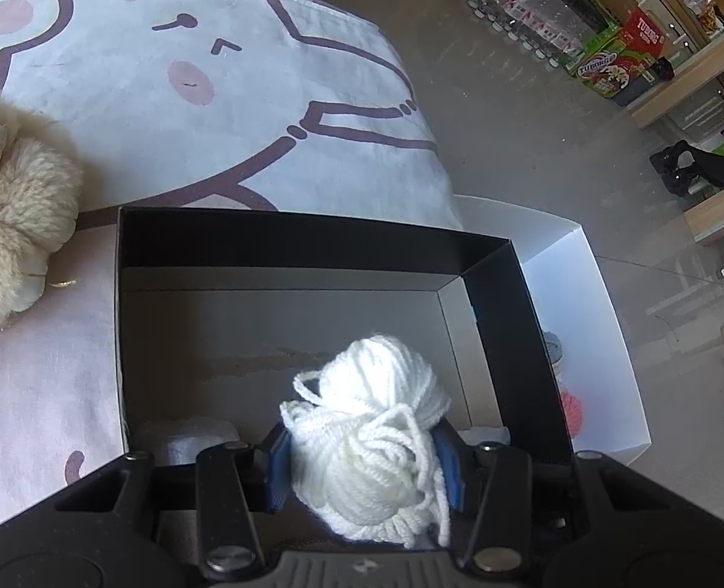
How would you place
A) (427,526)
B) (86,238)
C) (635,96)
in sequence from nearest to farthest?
1. (427,526)
2. (86,238)
3. (635,96)

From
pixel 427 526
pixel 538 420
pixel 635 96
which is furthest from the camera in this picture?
pixel 635 96

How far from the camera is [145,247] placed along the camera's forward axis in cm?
16.6

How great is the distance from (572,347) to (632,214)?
2.287ft

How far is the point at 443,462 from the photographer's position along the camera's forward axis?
0.12 metres

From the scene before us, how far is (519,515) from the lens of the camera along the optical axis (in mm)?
69

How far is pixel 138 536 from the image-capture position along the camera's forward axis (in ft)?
0.20

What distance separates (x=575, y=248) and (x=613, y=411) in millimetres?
223

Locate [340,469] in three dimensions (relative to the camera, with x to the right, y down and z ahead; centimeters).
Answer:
(-0.6, 4.8, 11.8)

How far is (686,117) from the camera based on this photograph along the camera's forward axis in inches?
73.07

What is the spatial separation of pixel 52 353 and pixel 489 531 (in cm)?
19.1

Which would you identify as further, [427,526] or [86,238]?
[86,238]

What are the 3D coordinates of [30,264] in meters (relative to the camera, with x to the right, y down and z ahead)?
(-0.138, -0.015, 0.152)

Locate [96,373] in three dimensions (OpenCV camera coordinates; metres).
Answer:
(-0.119, 0.034, 0.175)

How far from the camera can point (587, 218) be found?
867 millimetres

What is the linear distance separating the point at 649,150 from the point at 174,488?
1.90m

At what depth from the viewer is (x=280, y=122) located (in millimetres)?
292

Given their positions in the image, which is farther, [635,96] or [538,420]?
[635,96]

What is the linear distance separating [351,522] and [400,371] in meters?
0.05

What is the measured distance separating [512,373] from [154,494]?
0.664ft

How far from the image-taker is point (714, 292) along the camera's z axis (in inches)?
50.38

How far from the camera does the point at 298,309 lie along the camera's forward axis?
236 mm

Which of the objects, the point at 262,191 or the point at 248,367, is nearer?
the point at 248,367
